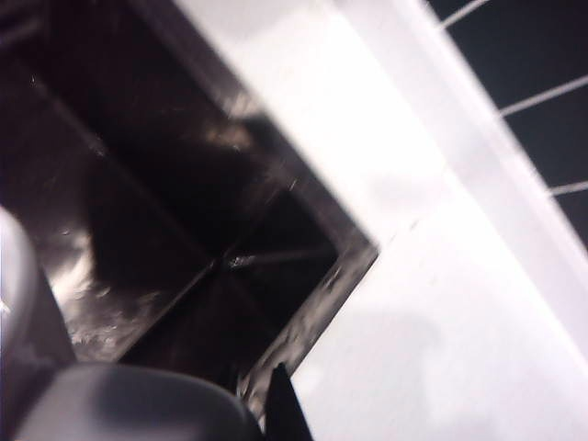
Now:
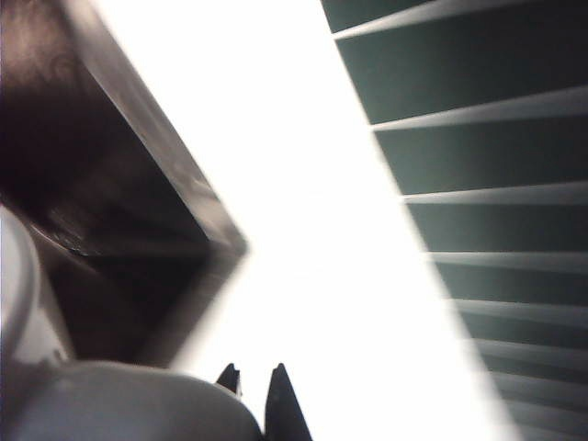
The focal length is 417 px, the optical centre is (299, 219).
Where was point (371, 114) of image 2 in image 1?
[495, 98]
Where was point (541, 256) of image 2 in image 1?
out of view
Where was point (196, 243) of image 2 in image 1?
[311, 241]
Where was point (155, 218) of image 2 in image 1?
[276, 220]
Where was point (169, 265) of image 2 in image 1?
[291, 266]
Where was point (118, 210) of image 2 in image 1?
[249, 219]
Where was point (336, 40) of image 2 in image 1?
[442, 28]
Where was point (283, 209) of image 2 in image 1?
[402, 208]
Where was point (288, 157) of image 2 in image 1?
[404, 157]
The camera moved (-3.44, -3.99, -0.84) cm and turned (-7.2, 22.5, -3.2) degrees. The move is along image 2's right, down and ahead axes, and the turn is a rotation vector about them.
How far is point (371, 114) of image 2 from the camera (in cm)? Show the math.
Match in image 1: (495, 98)
Lens distortion: small
Without the rotation = (495, 98) rotated by (7.2, -22.5, 3.2) degrees = (330, 60)
Parallax in y = 60 - 114 = -54 px
Pixels from centre = 60 - 219 = -159 px
Depth = (focal length × move down - pixels from centre × move ahead) / parallax = (417 × (-3.99) - (-159) × (-0.84)) / (-54) = (-1663.83 - 133.56) / (-54) = -1797.39 / (-54) = 33.3 cm
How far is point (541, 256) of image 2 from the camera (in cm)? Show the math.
Match in image 1: out of view, so can't triangulate
Depth ≈ 36.2 cm
